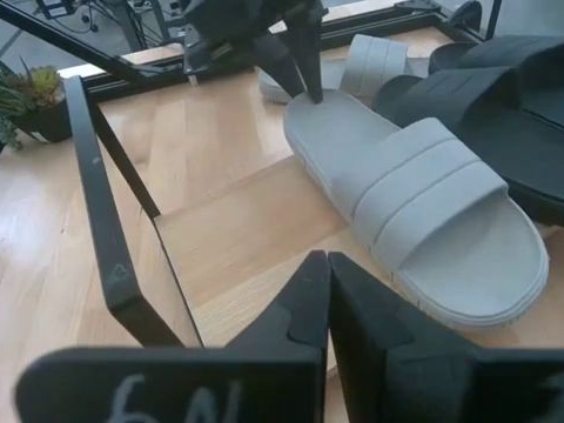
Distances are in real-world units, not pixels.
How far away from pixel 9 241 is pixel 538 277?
1.587 feet

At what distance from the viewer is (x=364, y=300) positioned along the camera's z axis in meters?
0.076

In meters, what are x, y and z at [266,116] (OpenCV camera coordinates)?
(-0.021, -0.126, 0.513)

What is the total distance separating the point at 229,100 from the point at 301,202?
299mm

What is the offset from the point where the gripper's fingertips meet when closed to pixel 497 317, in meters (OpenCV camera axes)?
(0.098, 0.037, 0.086)

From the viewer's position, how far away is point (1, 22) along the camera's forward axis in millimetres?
556

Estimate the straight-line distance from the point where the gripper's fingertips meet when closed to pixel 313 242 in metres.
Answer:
0.181

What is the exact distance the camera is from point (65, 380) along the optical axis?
35 millimetres

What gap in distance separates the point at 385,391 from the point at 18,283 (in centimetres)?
41.4

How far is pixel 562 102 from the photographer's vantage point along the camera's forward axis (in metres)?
0.314

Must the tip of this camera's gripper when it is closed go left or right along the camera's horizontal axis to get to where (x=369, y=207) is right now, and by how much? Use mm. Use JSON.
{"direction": "right", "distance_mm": 41}

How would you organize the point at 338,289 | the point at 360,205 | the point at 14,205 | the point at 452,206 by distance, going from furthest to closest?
the point at 14,205, the point at 360,205, the point at 452,206, the point at 338,289

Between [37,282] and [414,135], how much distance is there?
0.361 meters

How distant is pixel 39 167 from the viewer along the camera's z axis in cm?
51.7

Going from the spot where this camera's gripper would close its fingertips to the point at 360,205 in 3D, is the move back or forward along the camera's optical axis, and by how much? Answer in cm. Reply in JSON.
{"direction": "forward", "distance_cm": 13.2}

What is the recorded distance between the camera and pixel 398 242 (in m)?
0.222

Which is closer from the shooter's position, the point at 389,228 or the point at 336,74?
the point at 389,228

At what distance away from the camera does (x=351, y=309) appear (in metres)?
0.079

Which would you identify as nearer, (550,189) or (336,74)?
(550,189)

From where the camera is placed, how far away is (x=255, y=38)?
1.126 ft

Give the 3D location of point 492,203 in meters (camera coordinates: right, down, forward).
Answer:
(0.128, -0.005, 0.228)

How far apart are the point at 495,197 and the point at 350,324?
190mm

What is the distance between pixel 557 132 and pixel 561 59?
3.23 inches

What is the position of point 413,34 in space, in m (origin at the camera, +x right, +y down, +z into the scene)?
(0.214, -0.289, 0.617)

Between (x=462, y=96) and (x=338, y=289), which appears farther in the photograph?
(x=462, y=96)

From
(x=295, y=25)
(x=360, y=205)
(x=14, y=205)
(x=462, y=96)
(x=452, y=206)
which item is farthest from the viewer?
(x=14, y=205)

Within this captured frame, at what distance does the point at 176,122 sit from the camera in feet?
1.780
